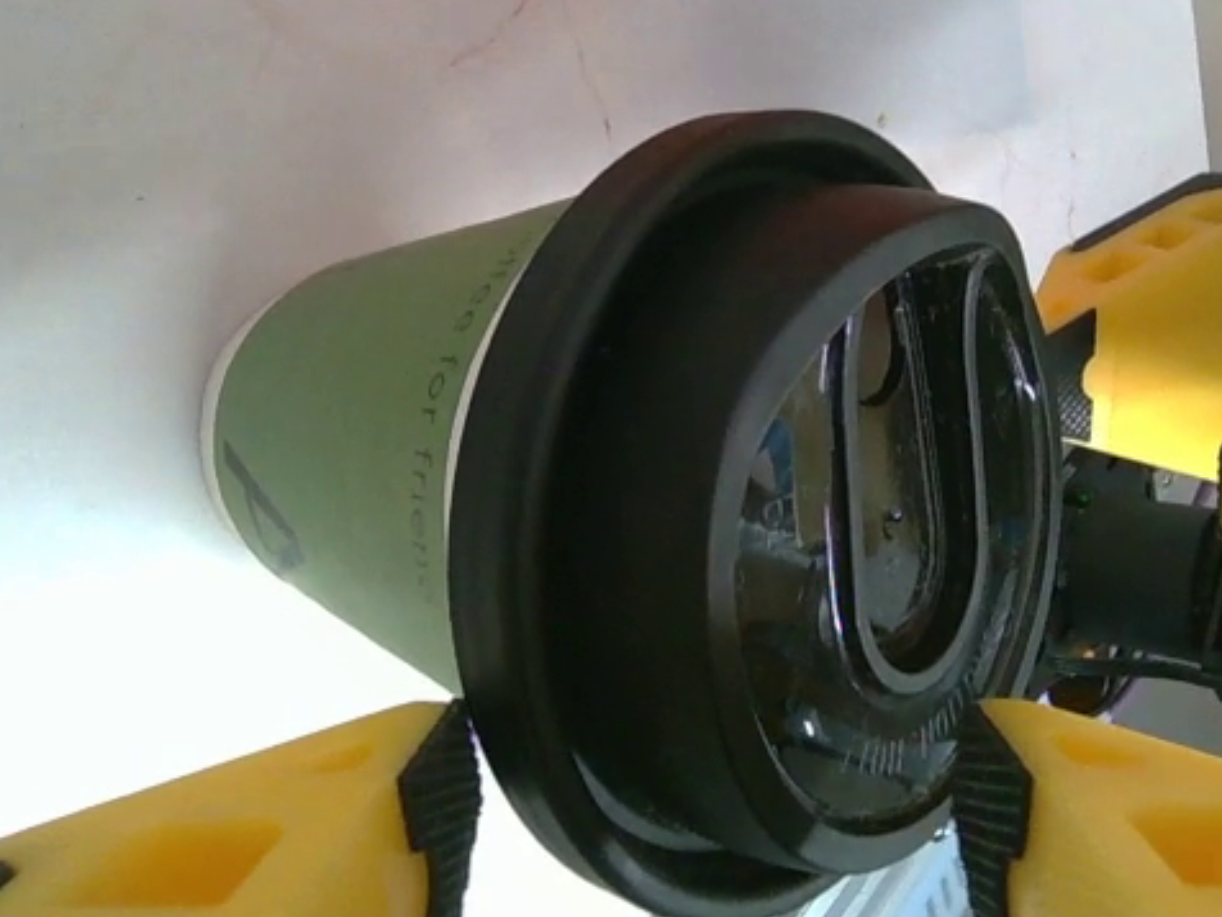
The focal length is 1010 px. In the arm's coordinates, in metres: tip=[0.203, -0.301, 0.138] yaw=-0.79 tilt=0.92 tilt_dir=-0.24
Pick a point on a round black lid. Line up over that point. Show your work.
Round black lid: pixel (748, 532)
Spot straight below the gripper: (714, 749)
Offset right in the image ≈ 0.004 m
Offset up in the image ≈ 0.020 m
Image right, in the arm's axes = (cos(yaw), sin(yaw)) = (cos(-0.79), sin(-0.79)) = (0.704, -0.710)
Image up, in the arm's axes = (-sin(yaw), cos(yaw)) = (0.710, 0.704)
Move = offset right × image right + offset up × image up = 0.004 × (0.704, -0.710) + 0.020 × (0.710, 0.704) = (0.017, 0.011) m
Goal = tip + move = (0.203, -0.301) + (0.017, 0.011) = (0.220, -0.290) m
Distance to move = √(0.017² + 0.011²) = 0.02025 m
Already lined up (within 0.02 m)? 0.02025 ≥ 0.02, so no
